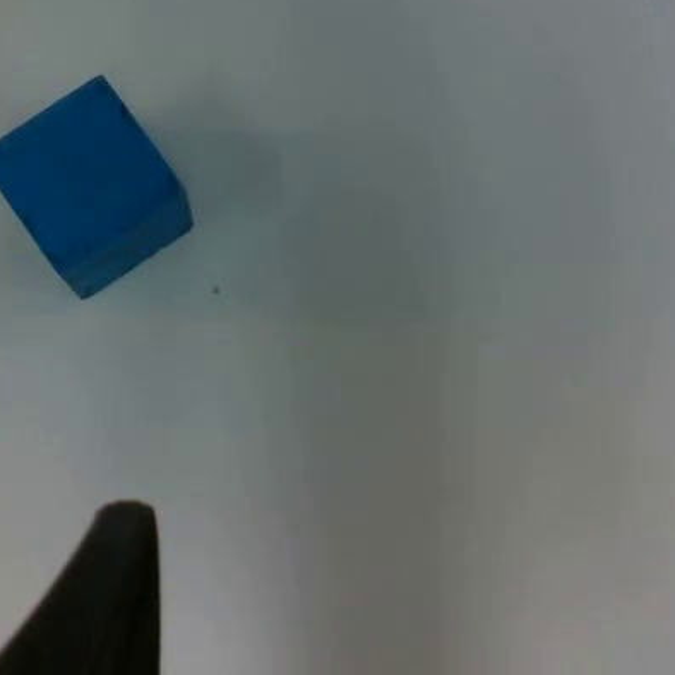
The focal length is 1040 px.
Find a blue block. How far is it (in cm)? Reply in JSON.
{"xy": [98, 199], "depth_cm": 33.1}
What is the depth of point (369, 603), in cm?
34.8
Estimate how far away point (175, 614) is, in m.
0.35
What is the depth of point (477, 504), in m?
0.35
